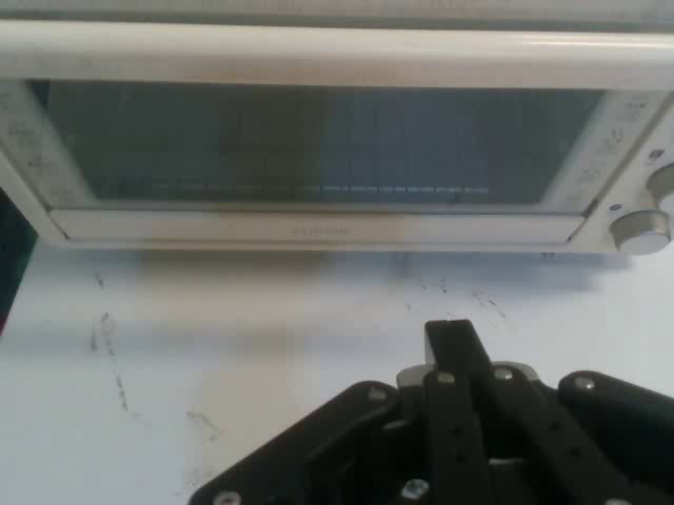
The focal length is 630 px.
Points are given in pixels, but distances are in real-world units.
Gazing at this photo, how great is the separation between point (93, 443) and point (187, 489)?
0.077 meters

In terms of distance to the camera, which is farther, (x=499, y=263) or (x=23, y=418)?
(x=499, y=263)

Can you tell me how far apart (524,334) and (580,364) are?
4.6cm

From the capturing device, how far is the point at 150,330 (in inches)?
19.57

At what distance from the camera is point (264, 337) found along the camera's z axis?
49.8 cm

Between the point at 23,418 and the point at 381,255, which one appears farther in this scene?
the point at 381,255

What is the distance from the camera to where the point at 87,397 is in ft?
1.536

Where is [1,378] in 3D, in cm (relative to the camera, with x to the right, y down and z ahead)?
(-24.7, 9.3, 47.3)

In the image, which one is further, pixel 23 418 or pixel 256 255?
pixel 256 255

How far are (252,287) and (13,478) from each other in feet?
0.696

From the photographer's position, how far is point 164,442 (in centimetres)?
45.4

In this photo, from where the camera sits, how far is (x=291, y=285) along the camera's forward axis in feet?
1.700

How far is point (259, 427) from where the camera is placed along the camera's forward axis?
1.515ft

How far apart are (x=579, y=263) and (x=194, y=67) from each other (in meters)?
0.387

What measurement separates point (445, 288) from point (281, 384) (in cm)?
15.4

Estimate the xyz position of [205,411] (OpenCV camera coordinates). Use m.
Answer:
(-0.096, 0.117, 0.466)

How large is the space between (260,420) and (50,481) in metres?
0.146

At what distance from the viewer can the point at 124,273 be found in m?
0.518

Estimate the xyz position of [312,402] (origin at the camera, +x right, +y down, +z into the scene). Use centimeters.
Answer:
(-1.9, 11.2, 47.1)

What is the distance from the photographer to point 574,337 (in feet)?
1.661

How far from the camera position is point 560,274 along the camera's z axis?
1.741ft
